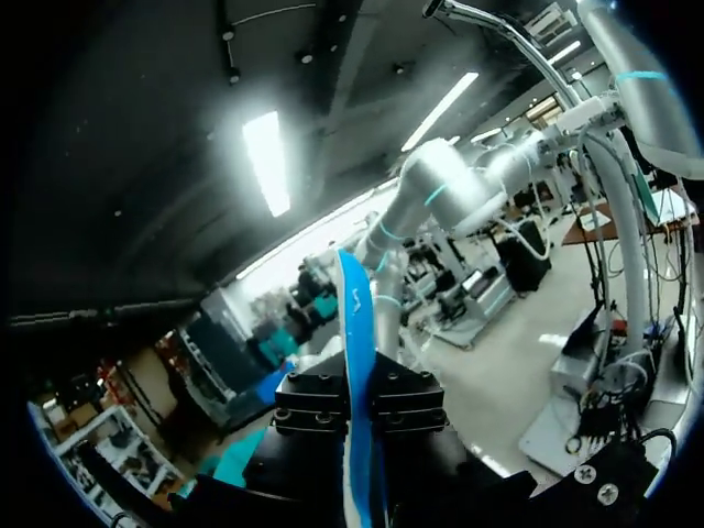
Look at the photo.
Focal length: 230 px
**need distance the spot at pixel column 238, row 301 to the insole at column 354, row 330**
5.32 metres

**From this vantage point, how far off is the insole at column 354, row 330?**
0.10 metres

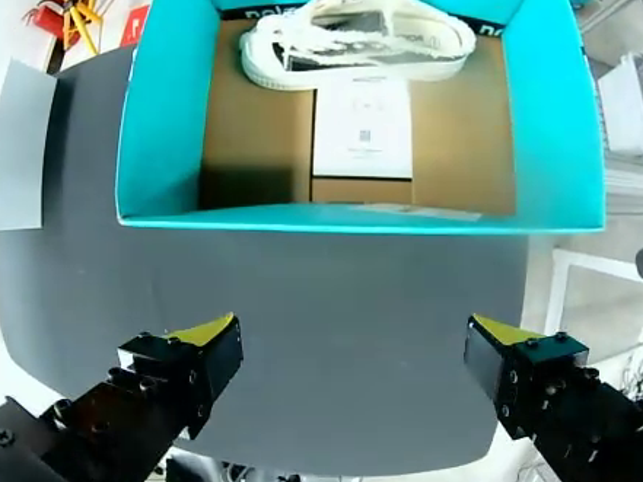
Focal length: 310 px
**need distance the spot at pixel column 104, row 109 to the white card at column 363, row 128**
0.41 metres

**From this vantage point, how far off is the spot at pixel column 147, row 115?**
0.23 metres

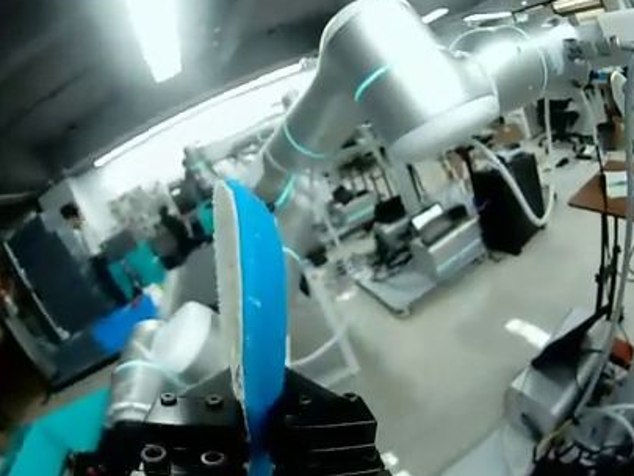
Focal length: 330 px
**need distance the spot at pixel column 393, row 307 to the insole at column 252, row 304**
1.89 metres

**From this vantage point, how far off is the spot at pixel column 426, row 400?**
1.26 metres

